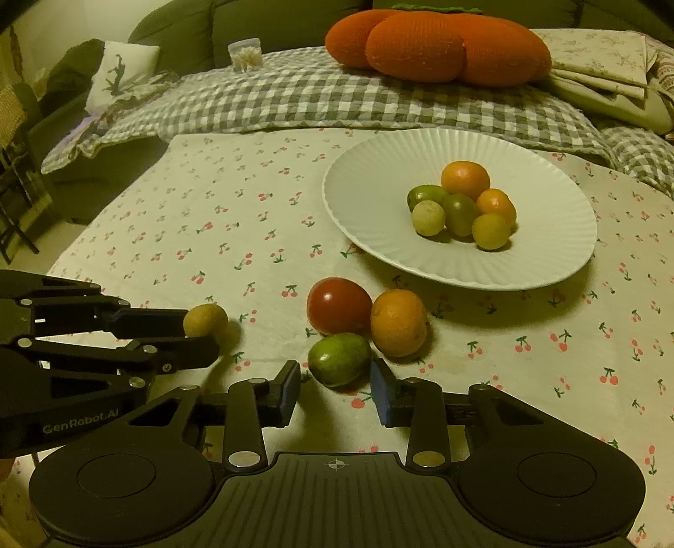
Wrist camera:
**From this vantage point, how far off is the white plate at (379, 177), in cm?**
25 cm, roughly.

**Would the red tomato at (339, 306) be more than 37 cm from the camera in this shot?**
No.

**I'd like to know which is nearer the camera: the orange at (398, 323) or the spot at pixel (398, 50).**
That's the orange at (398, 323).

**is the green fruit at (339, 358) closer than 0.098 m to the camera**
No.

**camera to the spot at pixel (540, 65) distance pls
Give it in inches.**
Roughly 11 in from the viewpoint.

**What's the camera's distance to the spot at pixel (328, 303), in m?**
Maybe 0.17 m.

